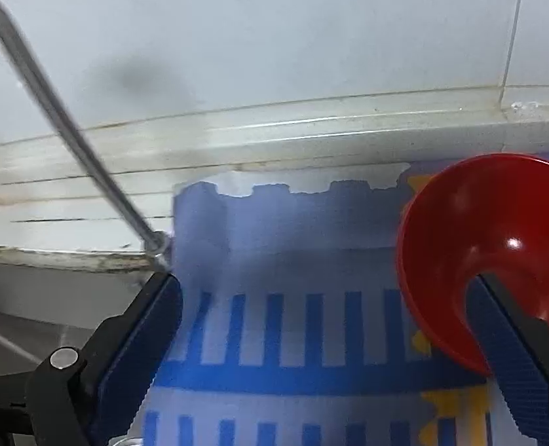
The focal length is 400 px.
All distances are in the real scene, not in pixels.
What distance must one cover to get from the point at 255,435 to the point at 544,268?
0.605 ft

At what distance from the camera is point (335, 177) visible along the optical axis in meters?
0.262

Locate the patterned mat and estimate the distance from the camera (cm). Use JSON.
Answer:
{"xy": [315, 435], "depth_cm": 19.2}

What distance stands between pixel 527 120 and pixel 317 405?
0.221 metres

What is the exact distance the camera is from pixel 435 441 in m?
0.174

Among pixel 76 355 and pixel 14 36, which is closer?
pixel 76 355

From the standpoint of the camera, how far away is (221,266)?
25.6 cm

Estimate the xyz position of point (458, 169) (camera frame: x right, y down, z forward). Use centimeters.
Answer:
(9.3, -2.5, 18.8)

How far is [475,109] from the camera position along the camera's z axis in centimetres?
23.1

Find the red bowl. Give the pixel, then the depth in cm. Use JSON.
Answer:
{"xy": [538, 240], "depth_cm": 19.2}

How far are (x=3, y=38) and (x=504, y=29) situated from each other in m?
0.247

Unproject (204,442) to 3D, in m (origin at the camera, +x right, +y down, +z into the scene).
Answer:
(-0.042, 0.124, 0.201)

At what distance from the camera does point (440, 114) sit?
0.775 ft

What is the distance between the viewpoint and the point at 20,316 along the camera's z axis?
11.41 inches

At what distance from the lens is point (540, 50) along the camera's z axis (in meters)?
0.190

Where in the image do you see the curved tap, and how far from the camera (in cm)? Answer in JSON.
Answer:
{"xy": [27, 63], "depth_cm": 12.1}

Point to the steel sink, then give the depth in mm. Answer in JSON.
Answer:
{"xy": [21, 351], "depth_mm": 272}

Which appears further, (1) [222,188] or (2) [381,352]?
(1) [222,188]

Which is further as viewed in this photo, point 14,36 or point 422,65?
point 422,65

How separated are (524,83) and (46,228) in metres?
0.393

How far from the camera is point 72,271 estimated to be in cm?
30.1
